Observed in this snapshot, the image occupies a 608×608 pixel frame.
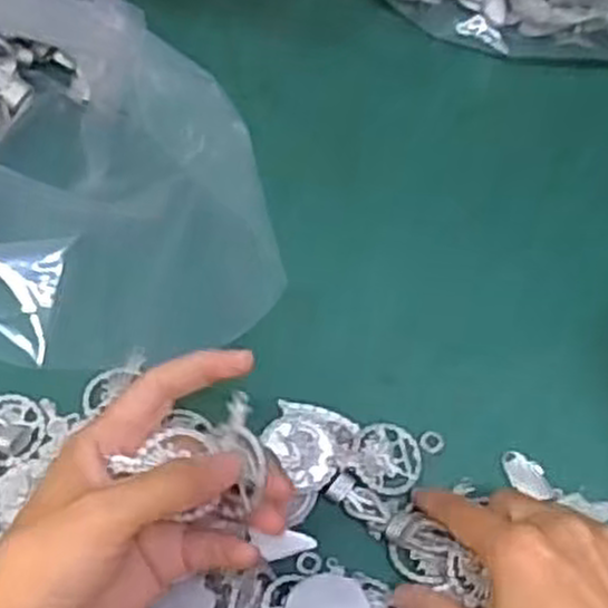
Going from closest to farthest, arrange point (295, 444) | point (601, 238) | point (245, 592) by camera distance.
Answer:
point (245, 592)
point (295, 444)
point (601, 238)

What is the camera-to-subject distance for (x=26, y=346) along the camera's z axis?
0.299 meters

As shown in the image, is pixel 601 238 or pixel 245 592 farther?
pixel 601 238

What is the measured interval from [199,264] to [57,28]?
0.185 m

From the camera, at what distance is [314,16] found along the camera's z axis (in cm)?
52.4

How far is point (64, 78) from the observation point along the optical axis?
1.502 ft

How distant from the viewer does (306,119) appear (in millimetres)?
484

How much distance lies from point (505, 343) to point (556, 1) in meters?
0.190

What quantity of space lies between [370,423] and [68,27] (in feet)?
0.826

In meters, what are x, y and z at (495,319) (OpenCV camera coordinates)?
(0.095, 0.009, 0.452)

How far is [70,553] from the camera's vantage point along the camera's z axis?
286 millimetres

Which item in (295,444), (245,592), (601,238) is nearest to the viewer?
(245,592)

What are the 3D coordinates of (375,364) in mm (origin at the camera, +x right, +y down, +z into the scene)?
(35, 31, 439)

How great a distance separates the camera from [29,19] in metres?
0.464

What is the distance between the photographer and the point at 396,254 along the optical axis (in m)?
0.453

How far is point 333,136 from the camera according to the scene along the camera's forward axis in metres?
0.479

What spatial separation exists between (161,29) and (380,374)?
8.75 inches

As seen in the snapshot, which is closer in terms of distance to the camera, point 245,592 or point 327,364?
point 245,592

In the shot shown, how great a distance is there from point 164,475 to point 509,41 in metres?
0.332

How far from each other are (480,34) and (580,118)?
71mm

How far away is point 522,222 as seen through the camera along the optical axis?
1.555 feet

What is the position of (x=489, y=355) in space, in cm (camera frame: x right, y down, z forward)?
(9.1, 2.7, 44.7)
